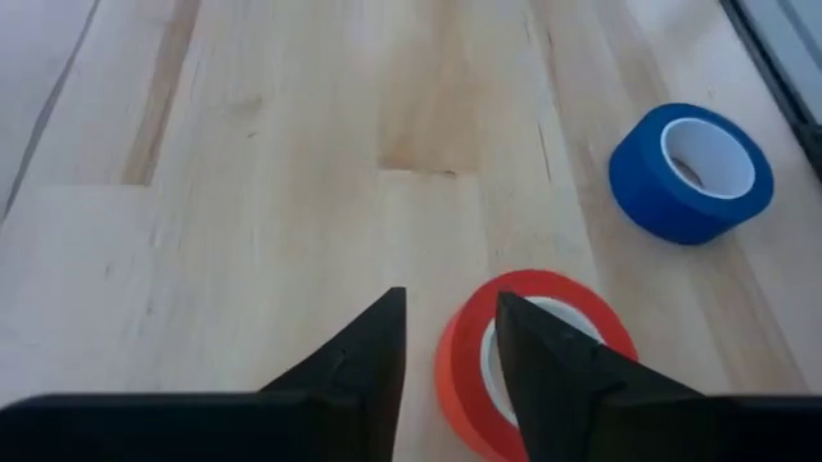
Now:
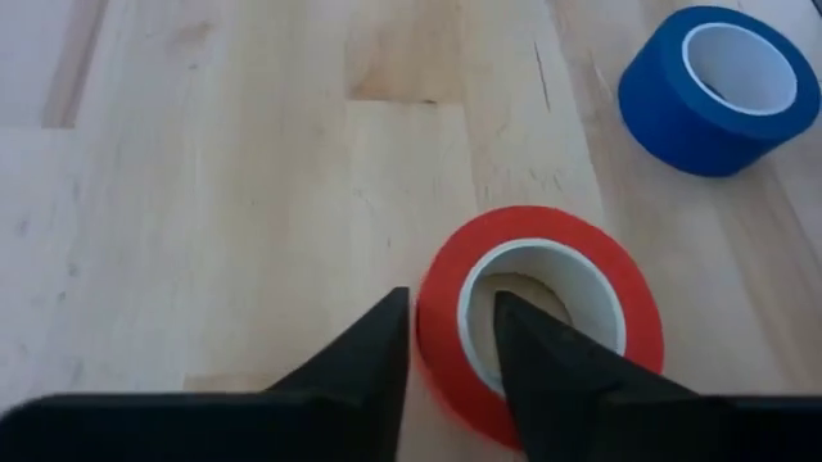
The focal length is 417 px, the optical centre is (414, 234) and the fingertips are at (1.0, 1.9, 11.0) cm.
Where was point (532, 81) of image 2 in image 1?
[536, 156]
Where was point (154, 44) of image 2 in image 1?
[218, 115]
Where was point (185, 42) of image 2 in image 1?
[244, 114]
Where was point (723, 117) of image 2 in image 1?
[693, 200]
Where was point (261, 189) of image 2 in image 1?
[307, 243]
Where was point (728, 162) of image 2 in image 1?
[699, 235]
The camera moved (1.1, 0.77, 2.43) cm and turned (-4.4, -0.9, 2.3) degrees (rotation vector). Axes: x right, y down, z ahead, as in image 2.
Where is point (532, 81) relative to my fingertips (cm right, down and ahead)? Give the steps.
In image 1: (536, 156)
Lens distortion: small
Corrected for the turn = (536, 156) rotated by (4.4, 0.9, -2.3) degrees = (541, 117)
Disparity in y = 117 − 81 = 36 px
Pixels from centre = 117 − 234 = -117 px
Depth = (focal length × move down − pixels from centre × move ahead) ÷ disparity = (417 × 0.77 − (-117) × 2.43) ÷ 36 = (321.09 − (-284.31)) ÷ 36 = 605.4 ÷ 36 = 16.8 cm
Right of the camera = (x − centre x) × depth ÷ focal length = (532 − 414) × 16.8 ÷ 417 = 4.8 cm
Down from the camera = (y − centre y) × depth ÷ focal length = (81 − 234) × 16.8 ÷ 417 = -6.2 cm
From the fingertips = (right, down, depth) − fingertips = (4.8, -6.2, 16.8) − (1.0, 1.9, 11.0) = (3.8, -8.1, 5.8) cm
Between the fingers? no
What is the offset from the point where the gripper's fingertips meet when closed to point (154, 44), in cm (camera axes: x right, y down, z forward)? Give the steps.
In image 1: (218, 115)
Lens distortion: small
Corrected for the turn = (218, 115) rotated by (4.4, 0.9, -2.3) degrees = (216, 89)
Disparity in x = 216 − 154 = 62 px
Pixels from centre = 216 − 414 = -198 px
Depth = (focal length × move right − pixels from centre × move ahead) ÷ disparity = (417 × 1.1 − (-198) × 2.43) ÷ 62 = (458.7 − (-481.14)) ÷ 62 = 939.84 ÷ 62 = 15.2 cm
Right of the camera = (x − centre x) × depth ÷ focal length = (154 − 414) × 15.2 ÷ 417 = -9.5 cm
Down from the camera = (y − centre y) × depth ÷ focal length = (44 − 234) × 15.2 ÷ 417 = -6.9 cm
From the fingertips = (right, down, depth) − fingertips = (-9.5, -6.9, 15.2) − (1.0, 1.9, 11.0) = (-10.5, -8.8, 4.2) cm
Between the fingers? no
